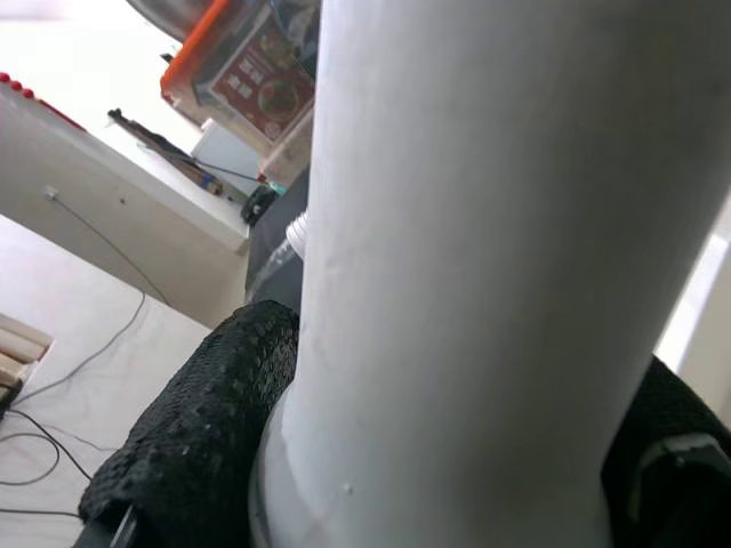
Depth of the tube at 491,287 from the viewer? Roughly is fine. Spell it out. Answer: fifty-four millimetres
dist pixel 345,102 to the tube at 491,287? Roughly is fine. Spell it out. Answer: thirty millimetres
Compute the norm of the vector from pixel 538,421 to pixel 495,289. Roughly is fine. Spell it out. Answer: twenty millimetres
Pixel 345,102 is how far from the camera? Roughly is fine. Spell it out. Answer: sixty millimetres
Find the distance between pixel 538,421 and the camera. Roughly is fine. Spell it out. Answer: sixty millimetres
Pixel 305,115 vs pixel 384,175: is the first one nearer the camera? Answer: no
